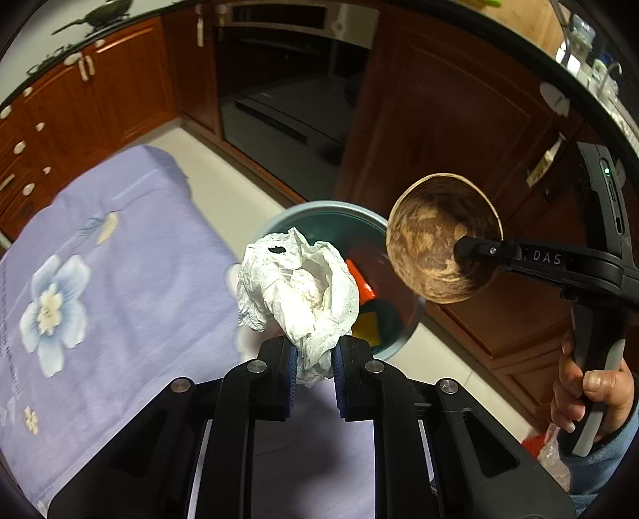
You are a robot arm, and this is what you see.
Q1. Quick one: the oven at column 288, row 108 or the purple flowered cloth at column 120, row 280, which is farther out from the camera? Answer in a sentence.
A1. Comparing the purple flowered cloth at column 120, row 280 with the oven at column 288, row 108, the object at greater depth is the oven.

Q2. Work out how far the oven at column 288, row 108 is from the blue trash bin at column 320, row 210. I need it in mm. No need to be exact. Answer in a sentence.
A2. The real-world distance between the oven at column 288, row 108 and the blue trash bin at column 320, row 210 is approximately 393 mm.

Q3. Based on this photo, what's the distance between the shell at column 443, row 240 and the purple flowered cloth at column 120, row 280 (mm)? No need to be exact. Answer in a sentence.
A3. The 3D distance between the shell at column 443, row 240 and the purple flowered cloth at column 120, row 280 comes to 318 mm.

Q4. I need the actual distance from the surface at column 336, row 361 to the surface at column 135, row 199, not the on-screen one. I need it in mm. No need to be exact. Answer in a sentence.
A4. The surface at column 336, row 361 and the surface at column 135, row 199 sit about 313 mm from each other.

